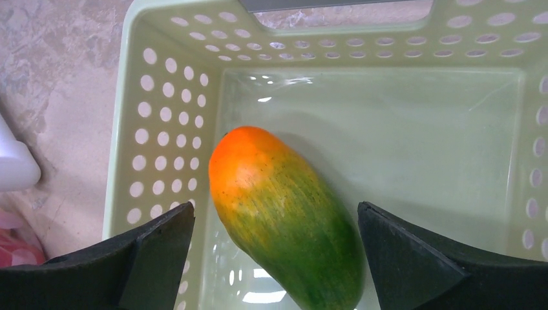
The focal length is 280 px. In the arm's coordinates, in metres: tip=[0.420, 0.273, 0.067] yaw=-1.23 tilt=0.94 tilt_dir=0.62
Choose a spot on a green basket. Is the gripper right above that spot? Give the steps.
Green basket: pixel (406, 103)
Where the gripper would land: (275, 208)
Offset right in the image ≈ 0.069 m
Offset up in the image ≈ 0.062 m
Image right, in the arm's axes = (cos(yaw), sin(yaw)) = (cos(-1.23), sin(-1.23)) = (0.334, -0.942)
Image up, in the arm's axes = (-sin(yaw), cos(yaw)) = (0.942, 0.334)
Move = offset right × image right + offset up × image up = 0.069 × (0.334, -0.942) + 0.062 × (0.942, 0.334) = (0.081, -0.044) m
Target = tip + move = (0.420, 0.273) + (0.081, -0.044) = (0.501, 0.229) m
Distance to move = √(0.081² + (-0.044)²) = 0.092 m
Lined up (within 0.02 m)? 0.092 ≥ 0.02, so no
